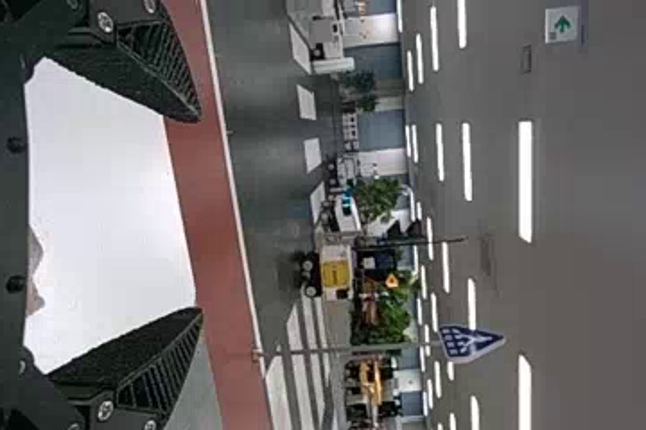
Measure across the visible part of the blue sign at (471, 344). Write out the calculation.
Physical size ~ 43.7 cm
Edge pixels: (442, 344), (501, 344)
Size in pixels = 501 - 442 = 59 px
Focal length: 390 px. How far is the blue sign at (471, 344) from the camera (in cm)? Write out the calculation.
Distance from the camera = focal length * physical size / size in pixels = 390 * 43.7 / 59 = 288.9 cm
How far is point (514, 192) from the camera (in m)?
4.436
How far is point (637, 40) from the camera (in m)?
2.235
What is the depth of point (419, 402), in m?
12.194
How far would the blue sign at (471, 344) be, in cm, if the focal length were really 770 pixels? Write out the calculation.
Distance from the camera = focal length * physical size / size in pixels = 770 * 43.7 / 59 = 570.3 cm
